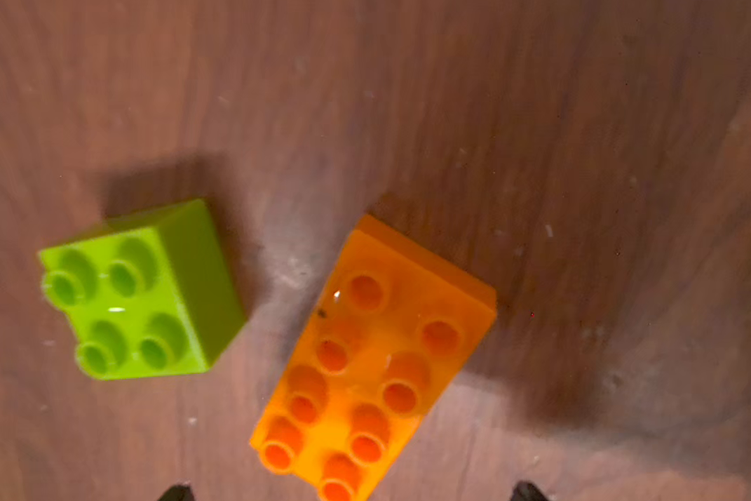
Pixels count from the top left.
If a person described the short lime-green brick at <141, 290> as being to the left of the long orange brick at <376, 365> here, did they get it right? Yes.
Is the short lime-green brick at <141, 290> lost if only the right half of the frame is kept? Yes.
